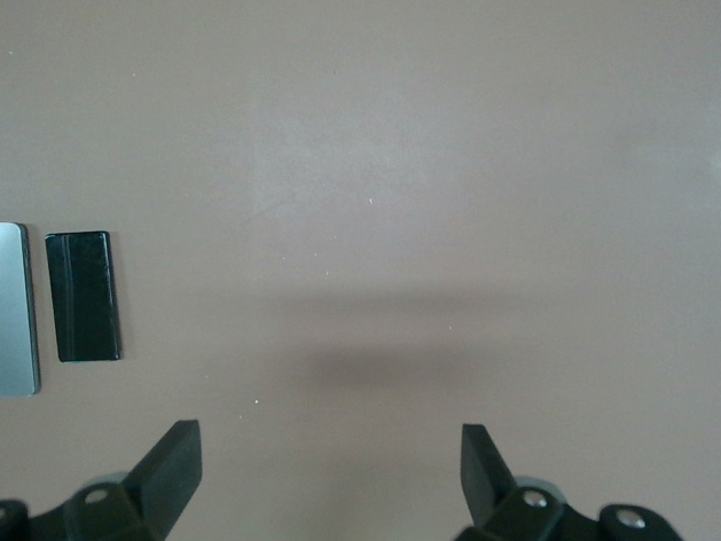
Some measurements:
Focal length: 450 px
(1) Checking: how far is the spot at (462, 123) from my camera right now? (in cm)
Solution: It's 51.2 centimetres away.
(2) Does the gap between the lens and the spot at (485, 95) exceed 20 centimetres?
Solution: yep
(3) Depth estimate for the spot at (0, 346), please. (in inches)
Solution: Around 21.1 inches.
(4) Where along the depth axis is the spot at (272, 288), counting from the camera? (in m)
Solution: 0.536 metres or so.
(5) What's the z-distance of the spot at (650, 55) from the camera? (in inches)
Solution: Its depth is about 19.8 inches.
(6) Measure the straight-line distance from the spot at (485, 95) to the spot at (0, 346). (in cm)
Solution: 65.1 centimetres
